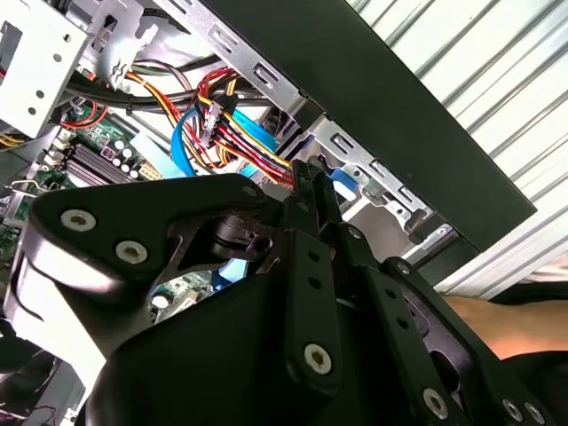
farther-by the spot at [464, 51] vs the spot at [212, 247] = 7.5 inches
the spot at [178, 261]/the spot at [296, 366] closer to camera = the spot at [296, 366]
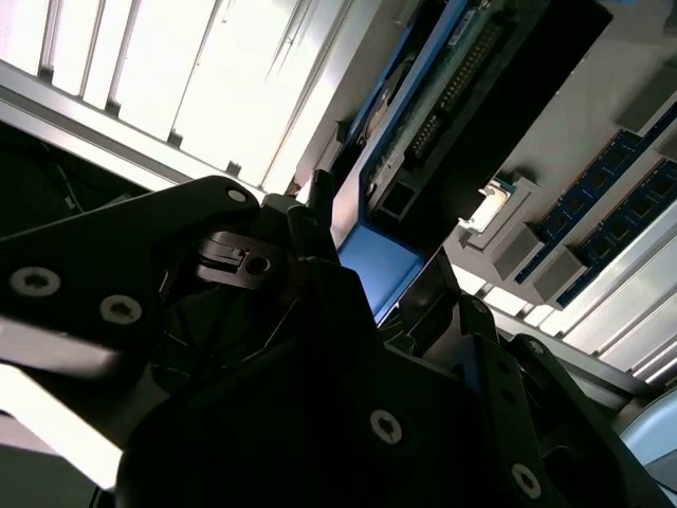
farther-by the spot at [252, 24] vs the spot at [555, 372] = 4.6 inches
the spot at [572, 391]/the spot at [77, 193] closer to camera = the spot at [572, 391]
